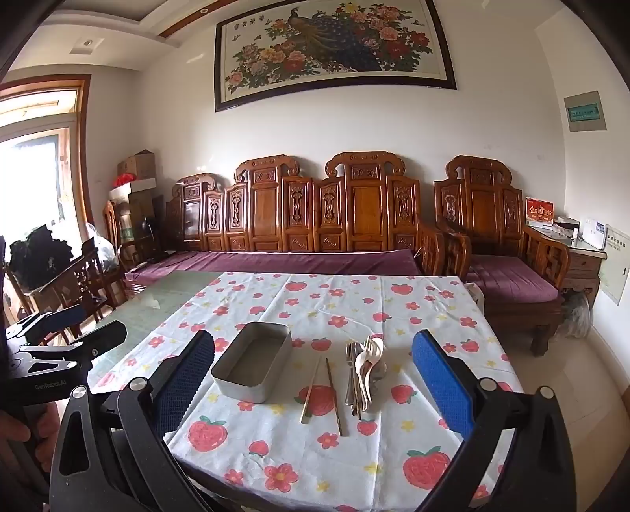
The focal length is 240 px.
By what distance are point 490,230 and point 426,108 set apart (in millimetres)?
917

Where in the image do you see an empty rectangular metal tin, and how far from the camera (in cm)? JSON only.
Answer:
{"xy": [253, 361], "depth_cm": 53.1}

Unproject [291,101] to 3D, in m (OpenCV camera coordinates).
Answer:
(-0.156, -1.167, 1.438)

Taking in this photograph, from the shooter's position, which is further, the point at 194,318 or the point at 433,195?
the point at 433,195

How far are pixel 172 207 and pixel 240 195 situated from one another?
0.762 metres

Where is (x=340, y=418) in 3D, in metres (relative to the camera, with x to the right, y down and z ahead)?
(0.048, 0.275, 0.375)

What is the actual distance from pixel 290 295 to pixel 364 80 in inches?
57.51

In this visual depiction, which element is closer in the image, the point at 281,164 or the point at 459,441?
the point at 459,441

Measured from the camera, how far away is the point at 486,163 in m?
1.209

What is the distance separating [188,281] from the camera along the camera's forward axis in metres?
1.003

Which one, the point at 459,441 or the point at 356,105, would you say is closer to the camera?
the point at 459,441

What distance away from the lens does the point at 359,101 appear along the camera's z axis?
1.337 meters

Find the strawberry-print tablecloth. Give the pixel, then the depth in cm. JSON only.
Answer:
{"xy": [276, 445], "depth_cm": 32.4}

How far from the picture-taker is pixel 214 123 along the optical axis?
5.291 feet

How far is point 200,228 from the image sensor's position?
1.853 m

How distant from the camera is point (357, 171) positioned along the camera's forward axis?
1472 millimetres

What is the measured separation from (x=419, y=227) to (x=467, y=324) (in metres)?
0.900

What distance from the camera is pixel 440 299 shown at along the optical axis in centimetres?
71.3

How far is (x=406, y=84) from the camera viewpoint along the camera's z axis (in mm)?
1185
